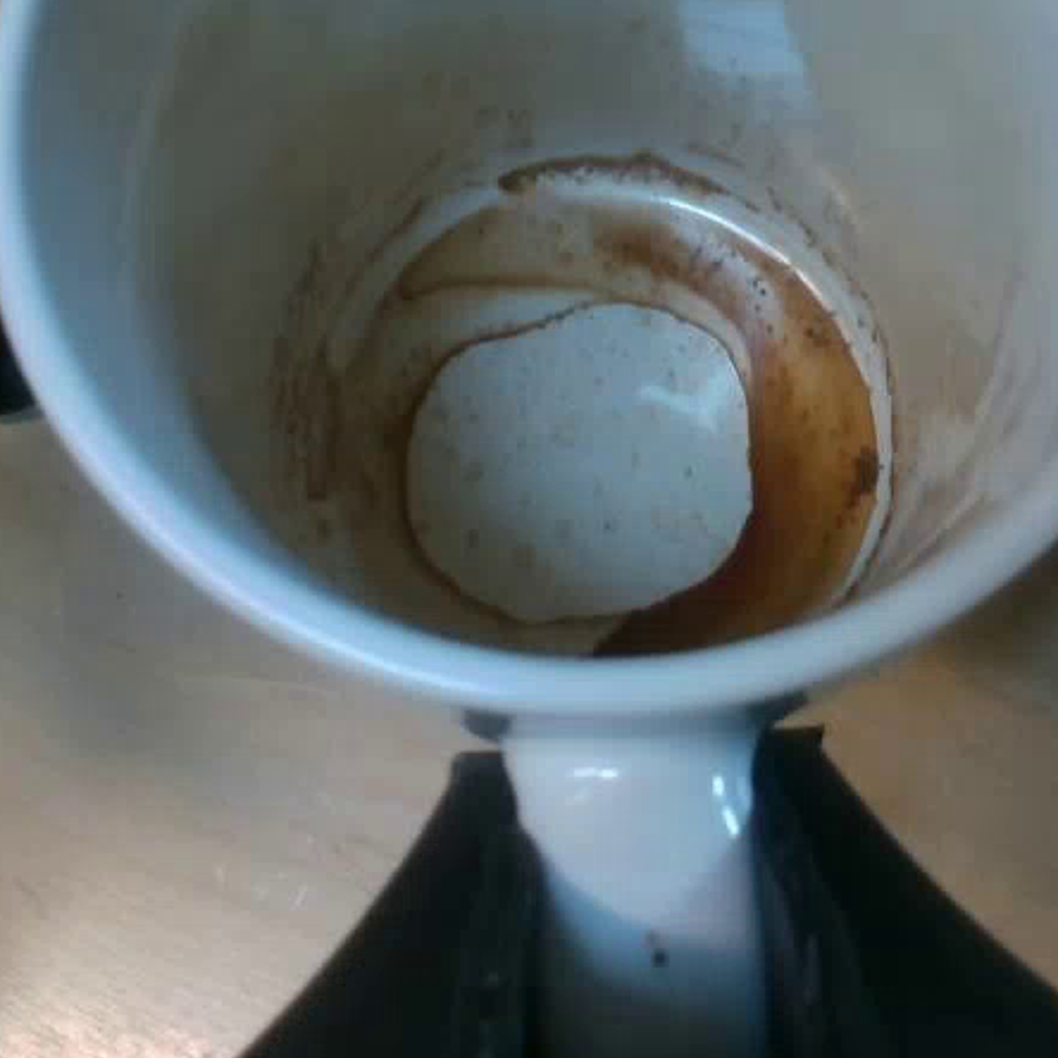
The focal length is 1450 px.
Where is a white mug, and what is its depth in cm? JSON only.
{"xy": [978, 103], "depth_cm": 12.5}
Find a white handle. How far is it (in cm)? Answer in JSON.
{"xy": [632, 813], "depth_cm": 9.8}
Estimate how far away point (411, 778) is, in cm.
32.5
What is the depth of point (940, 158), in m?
0.133
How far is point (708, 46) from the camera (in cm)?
14.2
